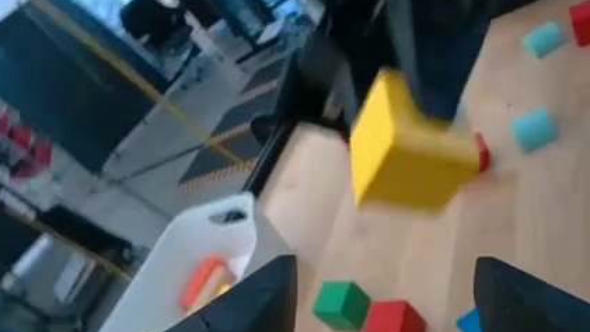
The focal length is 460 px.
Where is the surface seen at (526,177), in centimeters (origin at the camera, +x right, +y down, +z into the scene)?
(18.5, 0.8, 34.5)

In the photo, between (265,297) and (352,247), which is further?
(352,247)

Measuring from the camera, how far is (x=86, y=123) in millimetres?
4739

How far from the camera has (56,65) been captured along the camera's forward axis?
4.644 m

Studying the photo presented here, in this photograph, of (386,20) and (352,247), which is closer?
(386,20)

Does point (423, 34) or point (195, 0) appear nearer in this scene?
point (423, 34)

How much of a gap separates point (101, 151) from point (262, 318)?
5.089m

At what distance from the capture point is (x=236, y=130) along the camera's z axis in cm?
358.9

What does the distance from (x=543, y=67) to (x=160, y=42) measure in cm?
498.2

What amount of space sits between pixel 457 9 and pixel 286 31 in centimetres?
447.4

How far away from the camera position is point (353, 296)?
0.343 metres

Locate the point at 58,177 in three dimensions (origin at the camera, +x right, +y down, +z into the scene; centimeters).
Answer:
(-221.6, 11.9, 456.0)

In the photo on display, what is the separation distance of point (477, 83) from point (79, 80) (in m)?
4.891

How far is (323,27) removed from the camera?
0.688 ft

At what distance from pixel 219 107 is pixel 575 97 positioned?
13.413 ft

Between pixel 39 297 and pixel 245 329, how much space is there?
359.6cm

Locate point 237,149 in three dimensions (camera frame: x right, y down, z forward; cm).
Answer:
(-39.4, -11.2, 330.0)

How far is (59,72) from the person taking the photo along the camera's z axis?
183.08 inches

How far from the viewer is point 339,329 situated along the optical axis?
355mm

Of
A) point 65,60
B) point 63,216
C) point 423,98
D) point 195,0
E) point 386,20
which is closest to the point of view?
point 423,98

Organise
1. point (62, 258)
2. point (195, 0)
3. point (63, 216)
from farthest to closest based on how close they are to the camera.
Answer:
point (195, 0) > point (62, 258) > point (63, 216)

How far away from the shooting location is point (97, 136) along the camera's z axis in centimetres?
478.1

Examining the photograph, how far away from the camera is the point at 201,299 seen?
46.3cm
